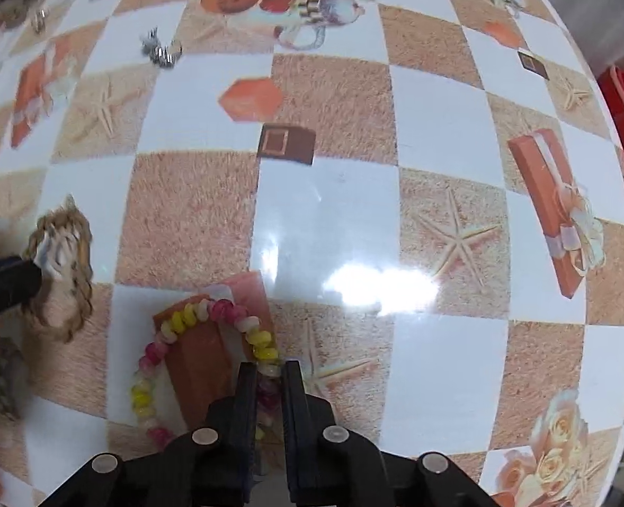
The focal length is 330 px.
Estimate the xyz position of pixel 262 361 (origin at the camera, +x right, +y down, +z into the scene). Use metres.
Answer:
(-0.019, 0.043, 0.124)

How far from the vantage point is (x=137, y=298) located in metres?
0.131

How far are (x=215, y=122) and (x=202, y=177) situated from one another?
0.102ft

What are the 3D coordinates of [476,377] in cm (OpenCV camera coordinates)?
(8.0, 5.6, 13.3)

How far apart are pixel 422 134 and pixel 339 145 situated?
0.148 feet

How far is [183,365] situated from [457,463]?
0.462 ft

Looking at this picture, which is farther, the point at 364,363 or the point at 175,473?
the point at 364,363

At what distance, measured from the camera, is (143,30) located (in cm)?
16.2

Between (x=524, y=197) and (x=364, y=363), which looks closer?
(x=364, y=363)

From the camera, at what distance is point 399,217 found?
0.474 ft

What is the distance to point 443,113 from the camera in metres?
0.158

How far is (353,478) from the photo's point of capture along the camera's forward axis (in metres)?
0.056

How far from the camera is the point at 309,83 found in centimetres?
15.6

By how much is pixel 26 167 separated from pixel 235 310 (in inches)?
6.54

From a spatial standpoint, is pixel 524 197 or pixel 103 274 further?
pixel 524 197

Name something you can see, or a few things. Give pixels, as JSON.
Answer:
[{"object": "pink-and-yellow bead bracelet", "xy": [190, 322]}]

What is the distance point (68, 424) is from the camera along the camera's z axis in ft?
0.377

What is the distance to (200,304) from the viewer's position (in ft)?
0.416
